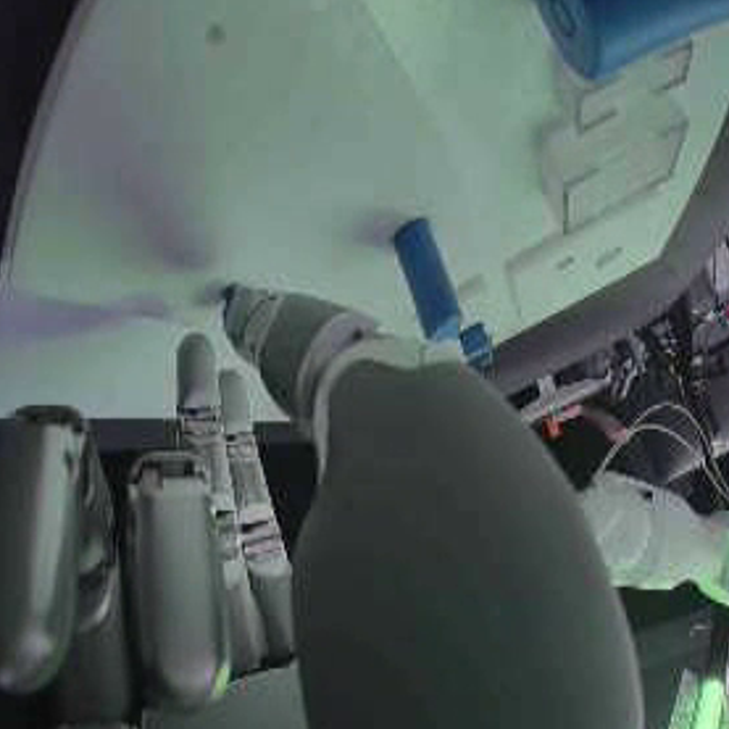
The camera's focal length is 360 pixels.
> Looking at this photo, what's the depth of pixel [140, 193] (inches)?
Around 3.6 inches.
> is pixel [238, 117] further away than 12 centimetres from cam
No.
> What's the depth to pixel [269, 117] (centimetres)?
Around 9.4 centimetres.
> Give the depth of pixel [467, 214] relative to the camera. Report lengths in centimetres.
Around 17.3 centimetres.
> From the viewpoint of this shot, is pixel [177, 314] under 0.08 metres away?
No.
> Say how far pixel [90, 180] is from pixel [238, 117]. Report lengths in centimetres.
Around 4.4 centimetres.
